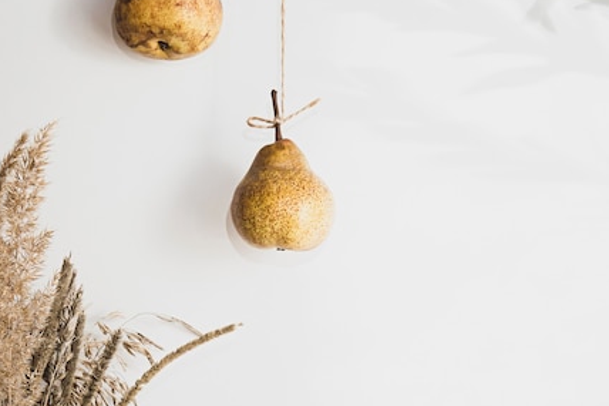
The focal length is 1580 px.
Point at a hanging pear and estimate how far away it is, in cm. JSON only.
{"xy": [282, 198], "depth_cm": 114.8}
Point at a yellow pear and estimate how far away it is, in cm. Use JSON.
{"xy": [167, 6], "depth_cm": 115.2}
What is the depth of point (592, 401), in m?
1.226
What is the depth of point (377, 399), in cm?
121.9
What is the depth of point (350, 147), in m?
1.226
